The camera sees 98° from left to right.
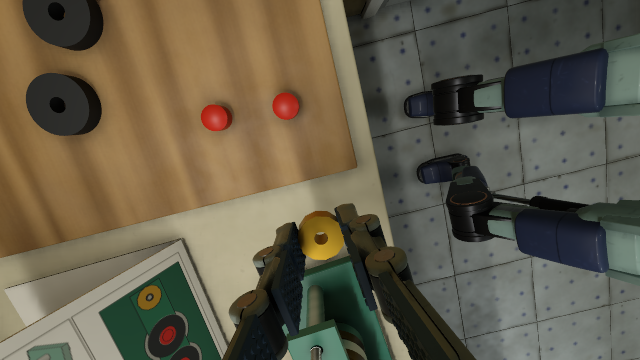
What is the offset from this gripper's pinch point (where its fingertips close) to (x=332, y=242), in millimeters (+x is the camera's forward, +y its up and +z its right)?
(10, -1, 7)

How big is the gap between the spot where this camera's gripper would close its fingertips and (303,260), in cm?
1.8

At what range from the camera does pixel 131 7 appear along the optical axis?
0.227 metres

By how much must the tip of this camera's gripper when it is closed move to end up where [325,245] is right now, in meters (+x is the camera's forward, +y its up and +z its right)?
(0.010, -0.003, 0.003)

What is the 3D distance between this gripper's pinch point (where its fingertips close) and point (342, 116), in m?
0.128

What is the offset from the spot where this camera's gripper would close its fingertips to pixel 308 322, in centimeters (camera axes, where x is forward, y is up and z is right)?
(6.3, -7.9, -1.0)

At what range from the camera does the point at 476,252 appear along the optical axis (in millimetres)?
1172

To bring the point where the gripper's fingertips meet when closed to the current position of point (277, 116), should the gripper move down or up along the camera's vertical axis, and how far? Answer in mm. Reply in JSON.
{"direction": "up", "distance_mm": 92}

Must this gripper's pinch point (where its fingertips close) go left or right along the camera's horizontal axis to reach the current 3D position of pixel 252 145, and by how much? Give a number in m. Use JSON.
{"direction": "left", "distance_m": 0.062}

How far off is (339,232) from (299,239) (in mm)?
25

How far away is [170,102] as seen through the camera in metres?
0.243

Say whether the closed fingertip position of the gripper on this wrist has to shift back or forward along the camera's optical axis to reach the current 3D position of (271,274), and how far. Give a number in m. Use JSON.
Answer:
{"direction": "back", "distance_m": 0.040}

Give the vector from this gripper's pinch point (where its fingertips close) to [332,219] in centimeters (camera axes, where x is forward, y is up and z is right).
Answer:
(0.6, 1.4, 0.7)

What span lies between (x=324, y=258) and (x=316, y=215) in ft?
0.095

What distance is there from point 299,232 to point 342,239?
0.028 meters

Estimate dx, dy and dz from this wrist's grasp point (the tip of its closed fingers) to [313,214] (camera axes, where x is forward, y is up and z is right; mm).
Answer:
(11, 16, -5)

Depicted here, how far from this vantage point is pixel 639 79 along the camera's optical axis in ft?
1.136

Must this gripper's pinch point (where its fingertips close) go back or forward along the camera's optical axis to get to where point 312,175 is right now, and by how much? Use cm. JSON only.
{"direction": "forward", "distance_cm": 9.4}

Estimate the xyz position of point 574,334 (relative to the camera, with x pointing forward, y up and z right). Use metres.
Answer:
(1.273, -0.708, 1.166)

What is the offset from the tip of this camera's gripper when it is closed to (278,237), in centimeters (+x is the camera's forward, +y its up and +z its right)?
(0.0, 0.4, -2.6)
